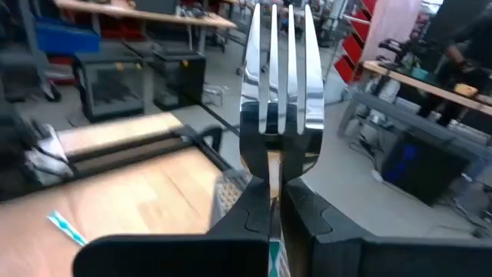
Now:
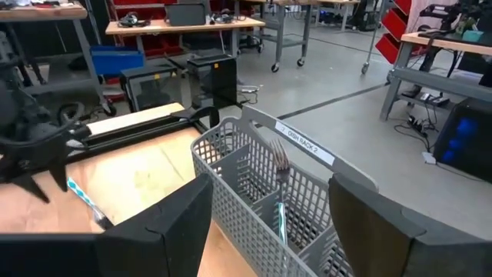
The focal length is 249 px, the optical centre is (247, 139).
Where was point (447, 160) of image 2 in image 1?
[392, 180]
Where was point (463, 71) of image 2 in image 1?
[402, 99]
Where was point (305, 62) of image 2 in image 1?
[268, 70]
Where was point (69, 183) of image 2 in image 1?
[58, 221]
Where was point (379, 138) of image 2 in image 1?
[336, 154]
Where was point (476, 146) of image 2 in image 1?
[415, 169]
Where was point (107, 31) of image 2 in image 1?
[59, 3]
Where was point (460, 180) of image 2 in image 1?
[401, 198]
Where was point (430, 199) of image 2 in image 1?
[379, 215]
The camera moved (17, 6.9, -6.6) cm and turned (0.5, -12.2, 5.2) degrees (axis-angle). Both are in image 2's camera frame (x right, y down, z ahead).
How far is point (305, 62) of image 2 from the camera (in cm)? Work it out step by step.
Match in image 1: (268, 70)
Lens distortion: small
With the camera's turn undone = (268, 70) rotated by (-0.5, 12.2, -5.2) degrees = (316, 66)
Disparity in x = 316 - 305 = 11 px
Pixels from centre = 316 - 247 = 69 px
Depth = (focal length · move right - pixels from centre · move ahead) / disparity = (249 · 17 - 69 · (-6.6)) / 11 = (4233 - (-455.4)) / 11 = 4688.4 / 11 = 426.2 cm
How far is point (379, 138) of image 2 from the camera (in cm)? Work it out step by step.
Match in image 1: (336, 154)
Lens distortion: small
With the camera's turn undone = (336, 154) rotated by (-0.5, 12.2, -5.2) degrees = (403, 146)
Disparity in x = 403 - 379 = 24 px
Pixels from centre = 403 - 247 = 156 px
Depth = (focal length · move right - pixels from centre · move ahead) / disparity = (249 · 17 - 156 · (-6.6)) / 24 = (4233 - (-1029.6)) / 24 = 5262.6 / 24 = 219.3 cm
